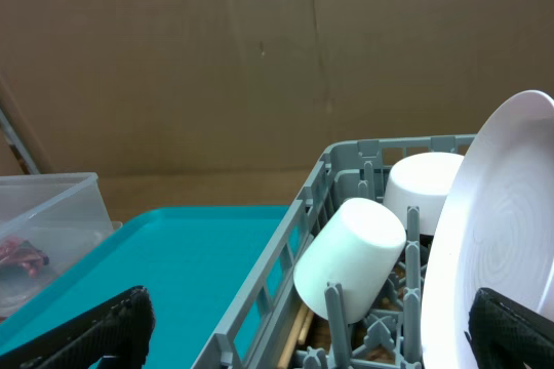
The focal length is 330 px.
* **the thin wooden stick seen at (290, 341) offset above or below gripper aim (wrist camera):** Down by 0.16 m.
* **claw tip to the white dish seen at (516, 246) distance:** 0.17 m.
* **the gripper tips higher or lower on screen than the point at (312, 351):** Higher.
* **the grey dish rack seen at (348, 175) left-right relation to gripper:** Right.
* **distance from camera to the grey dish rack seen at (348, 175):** 0.47 m.
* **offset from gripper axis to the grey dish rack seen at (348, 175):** Right by 0.05 m; down by 0.12 m.
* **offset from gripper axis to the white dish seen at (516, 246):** Right by 0.13 m; down by 0.05 m.
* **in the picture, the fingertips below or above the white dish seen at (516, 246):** Below.
